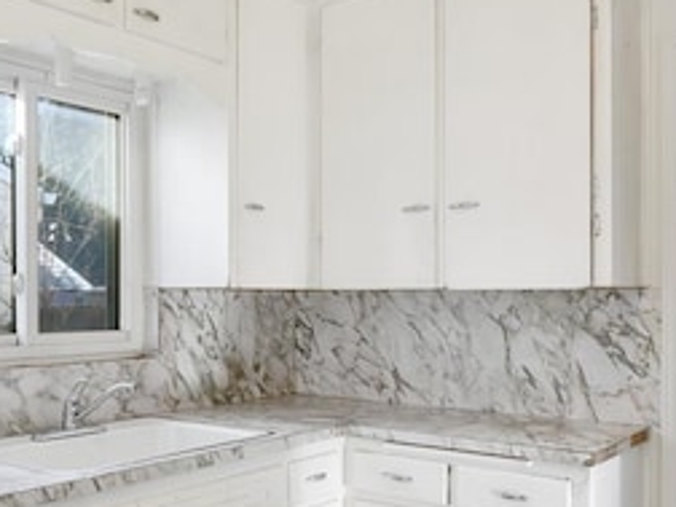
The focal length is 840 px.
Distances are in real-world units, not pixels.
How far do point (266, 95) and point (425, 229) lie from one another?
72cm

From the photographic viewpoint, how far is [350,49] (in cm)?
307

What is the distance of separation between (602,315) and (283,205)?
114cm

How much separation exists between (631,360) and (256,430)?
125cm

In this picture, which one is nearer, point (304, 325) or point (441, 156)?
point (441, 156)

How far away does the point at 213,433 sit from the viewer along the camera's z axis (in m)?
2.56

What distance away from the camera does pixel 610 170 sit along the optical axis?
2.60 meters

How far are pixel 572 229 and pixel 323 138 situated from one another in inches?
38.6

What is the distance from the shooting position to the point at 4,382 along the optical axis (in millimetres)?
2342

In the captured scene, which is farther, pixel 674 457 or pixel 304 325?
pixel 304 325

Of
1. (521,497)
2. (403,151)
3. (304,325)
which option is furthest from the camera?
(304,325)

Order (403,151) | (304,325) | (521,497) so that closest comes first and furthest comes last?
(521,497) < (403,151) < (304,325)

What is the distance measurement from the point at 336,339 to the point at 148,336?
0.86 meters

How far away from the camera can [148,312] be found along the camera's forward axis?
2965 mm

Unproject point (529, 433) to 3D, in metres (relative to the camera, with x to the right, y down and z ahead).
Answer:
(0.57, 0.55, 2.62)

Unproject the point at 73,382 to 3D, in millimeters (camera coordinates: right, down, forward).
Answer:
(-834, 406, 2565)

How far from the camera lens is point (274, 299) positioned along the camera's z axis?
11.6 ft

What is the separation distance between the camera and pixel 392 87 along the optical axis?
9.69 feet

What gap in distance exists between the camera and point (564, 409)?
2.96 m

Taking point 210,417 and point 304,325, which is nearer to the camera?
point 210,417

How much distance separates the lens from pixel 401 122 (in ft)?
9.62

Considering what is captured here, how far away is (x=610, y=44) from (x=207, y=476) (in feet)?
5.60

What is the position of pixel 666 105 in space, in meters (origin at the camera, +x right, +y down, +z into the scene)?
(1.03, -0.46, 2.84)
